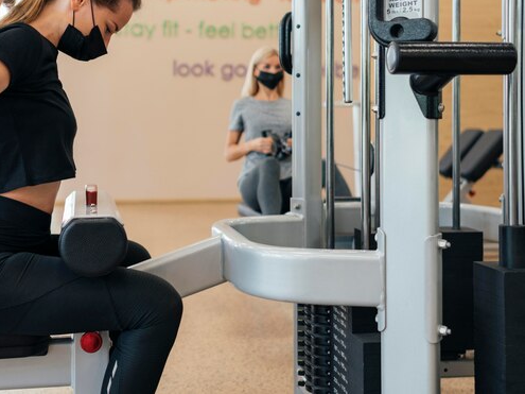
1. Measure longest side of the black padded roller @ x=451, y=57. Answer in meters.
I'd say 0.21 metres.
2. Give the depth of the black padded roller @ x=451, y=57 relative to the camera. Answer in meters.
Looks like 1.77 metres.
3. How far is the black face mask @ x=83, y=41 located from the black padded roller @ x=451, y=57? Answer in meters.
~0.75 metres
